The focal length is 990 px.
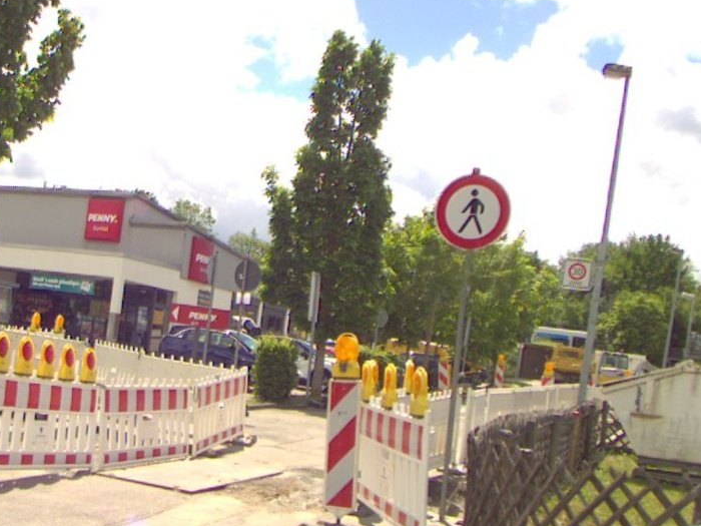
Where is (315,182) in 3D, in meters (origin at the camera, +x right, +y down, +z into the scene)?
(-0.97, -1.99, 26.49)

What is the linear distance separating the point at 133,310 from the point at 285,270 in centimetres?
2564

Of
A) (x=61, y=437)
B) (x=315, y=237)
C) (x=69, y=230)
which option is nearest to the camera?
(x=61, y=437)

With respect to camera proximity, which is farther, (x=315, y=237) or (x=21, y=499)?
(x=315, y=237)

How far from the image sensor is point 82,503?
8.48 meters

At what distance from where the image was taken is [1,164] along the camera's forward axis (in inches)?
524

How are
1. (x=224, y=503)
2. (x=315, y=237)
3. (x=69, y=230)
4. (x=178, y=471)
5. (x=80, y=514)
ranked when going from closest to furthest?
(x=80, y=514) < (x=224, y=503) < (x=178, y=471) < (x=315, y=237) < (x=69, y=230)

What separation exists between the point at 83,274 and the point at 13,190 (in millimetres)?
10601

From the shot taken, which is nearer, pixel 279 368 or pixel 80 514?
pixel 80 514

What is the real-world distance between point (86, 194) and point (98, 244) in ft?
8.17

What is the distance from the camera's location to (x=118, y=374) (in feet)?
54.6

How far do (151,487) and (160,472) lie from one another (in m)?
1.01

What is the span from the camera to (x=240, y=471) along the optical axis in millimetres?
11698

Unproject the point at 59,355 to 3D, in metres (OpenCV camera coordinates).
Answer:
(-5.40, 1.62, 17.91)

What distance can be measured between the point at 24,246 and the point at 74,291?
326 centimetres

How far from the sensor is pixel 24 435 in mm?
12918

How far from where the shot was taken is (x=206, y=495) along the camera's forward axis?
9936 mm

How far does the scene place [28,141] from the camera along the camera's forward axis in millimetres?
13110

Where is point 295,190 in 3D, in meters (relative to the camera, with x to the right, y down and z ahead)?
(-1.48, -1.80, 26.57)

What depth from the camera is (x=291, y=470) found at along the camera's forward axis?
41.0ft

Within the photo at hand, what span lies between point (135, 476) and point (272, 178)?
1768 cm

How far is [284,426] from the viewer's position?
18.2 meters

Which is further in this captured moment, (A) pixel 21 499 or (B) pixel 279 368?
(B) pixel 279 368
